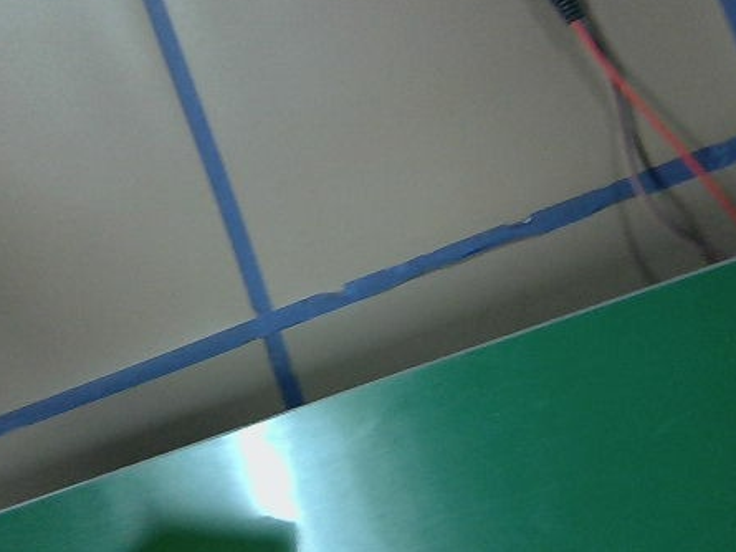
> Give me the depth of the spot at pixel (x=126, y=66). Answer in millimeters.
385 mm
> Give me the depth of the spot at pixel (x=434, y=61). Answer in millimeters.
340 mm
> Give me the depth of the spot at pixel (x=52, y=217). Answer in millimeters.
398 mm
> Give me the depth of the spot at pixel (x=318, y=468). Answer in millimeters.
281 mm
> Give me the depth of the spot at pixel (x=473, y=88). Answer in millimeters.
334 mm
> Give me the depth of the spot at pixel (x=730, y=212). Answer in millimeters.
305 mm
